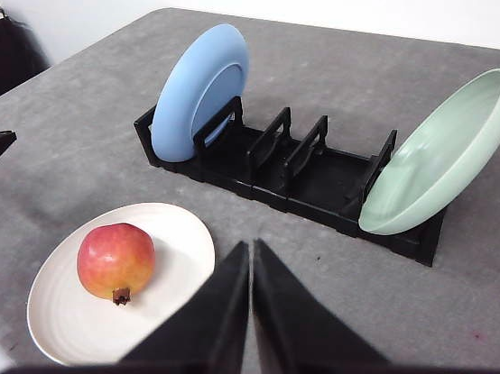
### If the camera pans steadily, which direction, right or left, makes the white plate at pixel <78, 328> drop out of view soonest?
Right.

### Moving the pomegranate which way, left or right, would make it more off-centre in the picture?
Left.

